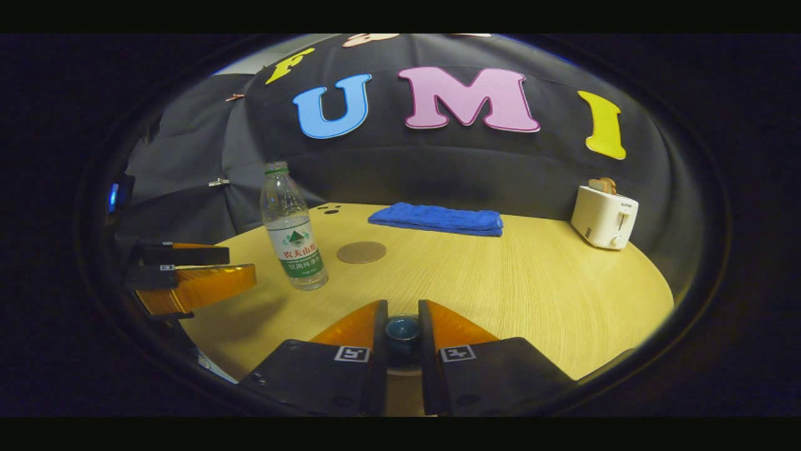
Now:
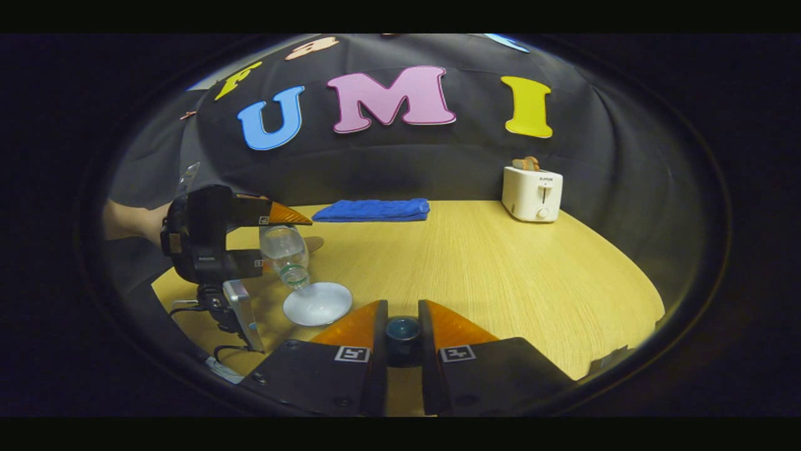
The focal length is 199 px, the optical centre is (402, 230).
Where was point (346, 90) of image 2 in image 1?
[421, 83]
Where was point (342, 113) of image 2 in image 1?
[416, 106]
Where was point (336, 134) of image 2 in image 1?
[408, 129]
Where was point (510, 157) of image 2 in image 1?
[586, 176]
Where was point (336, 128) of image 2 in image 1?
[409, 122]
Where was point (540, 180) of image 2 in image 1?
[622, 205]
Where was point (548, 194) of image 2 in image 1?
[624, 221]
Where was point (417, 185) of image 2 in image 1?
[487, 195]
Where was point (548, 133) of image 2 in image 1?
[622, 154]
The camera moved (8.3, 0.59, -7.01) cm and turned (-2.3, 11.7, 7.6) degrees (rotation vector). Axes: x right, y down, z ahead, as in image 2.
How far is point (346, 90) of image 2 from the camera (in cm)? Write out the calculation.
Same point in image 1: (421, 83)
Lens distortion: too large to triangulate
Depth ≈ 49.3 cm
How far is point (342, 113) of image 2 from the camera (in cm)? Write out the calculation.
Same point in image 1: (416, 106)
Lens distortion: too large to triangulate
Depth ≈ 53.7 cm
